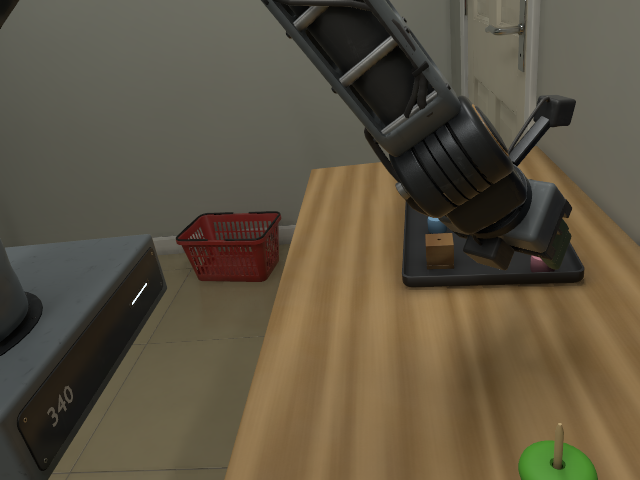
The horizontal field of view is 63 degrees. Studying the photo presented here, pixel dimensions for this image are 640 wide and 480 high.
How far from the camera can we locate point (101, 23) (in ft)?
7.561

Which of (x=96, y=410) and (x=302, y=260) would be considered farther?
(x=96, y=410)

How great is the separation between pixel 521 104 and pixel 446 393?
3.045ft

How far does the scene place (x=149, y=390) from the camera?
181.1cm

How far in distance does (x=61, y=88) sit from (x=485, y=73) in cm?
191.5

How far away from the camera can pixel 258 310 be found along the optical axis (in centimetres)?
217.5

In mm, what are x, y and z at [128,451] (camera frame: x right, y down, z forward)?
(-572, 632, 1572)

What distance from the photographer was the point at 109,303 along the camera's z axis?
52.0cm

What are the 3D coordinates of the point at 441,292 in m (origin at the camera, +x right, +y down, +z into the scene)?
(0.153, 0.066, 0.664)

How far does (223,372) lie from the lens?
72.61 inches

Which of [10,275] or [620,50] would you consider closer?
[10,275]

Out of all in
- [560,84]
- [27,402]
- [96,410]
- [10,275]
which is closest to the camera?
[27,402]

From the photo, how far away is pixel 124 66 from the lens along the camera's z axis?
2380 millimetres

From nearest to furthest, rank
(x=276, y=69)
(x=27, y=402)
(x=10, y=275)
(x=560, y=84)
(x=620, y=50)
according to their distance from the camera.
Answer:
(x=27, y=402), (x=10, y=275), (x=620, y=50), (x=560, y=84), (x=276, y=69)

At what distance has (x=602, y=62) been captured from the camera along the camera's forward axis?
2.531 feet

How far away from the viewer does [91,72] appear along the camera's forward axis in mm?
2403

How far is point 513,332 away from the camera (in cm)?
57.5

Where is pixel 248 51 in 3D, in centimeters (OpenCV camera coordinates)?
(-31.4, -82.7, 230.9)

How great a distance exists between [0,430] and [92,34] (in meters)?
2.353

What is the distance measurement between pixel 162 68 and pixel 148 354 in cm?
126.4

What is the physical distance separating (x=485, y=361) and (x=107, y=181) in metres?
2.473

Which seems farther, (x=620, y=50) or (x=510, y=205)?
(x=620, y=50)

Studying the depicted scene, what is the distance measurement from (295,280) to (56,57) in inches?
86.53
